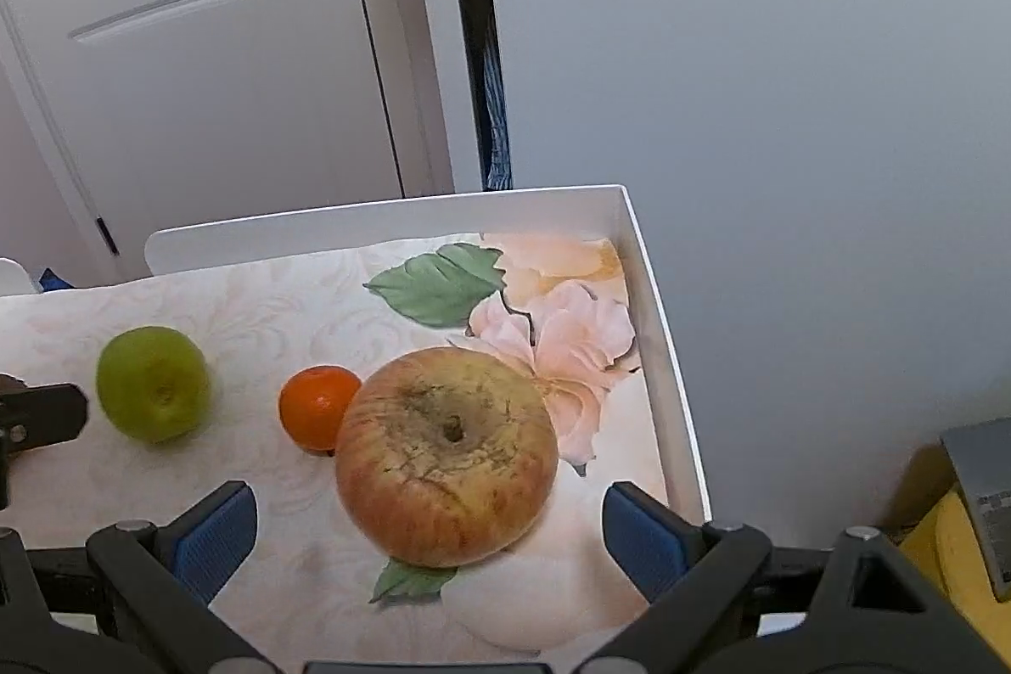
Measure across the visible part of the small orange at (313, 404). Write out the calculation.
Physical size ≈ 3.5 cm
Endpoints: (297, 445), (329, 365)
Apparent size = √((329 - 297)² + (445 - 365)²) = 86 px
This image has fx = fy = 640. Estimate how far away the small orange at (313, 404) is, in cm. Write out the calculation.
Depth = focal length × physical size / apparent size = 640 × 3.5 / 86 = 26.0 cm
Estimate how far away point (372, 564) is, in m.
0.218
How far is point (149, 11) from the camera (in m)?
1.025
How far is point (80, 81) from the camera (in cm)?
112.6
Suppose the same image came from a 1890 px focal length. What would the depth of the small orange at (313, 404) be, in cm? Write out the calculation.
Depth = focal length × physical size / apparent size = 1890 × 3.5 / 86 = 76.9 cm
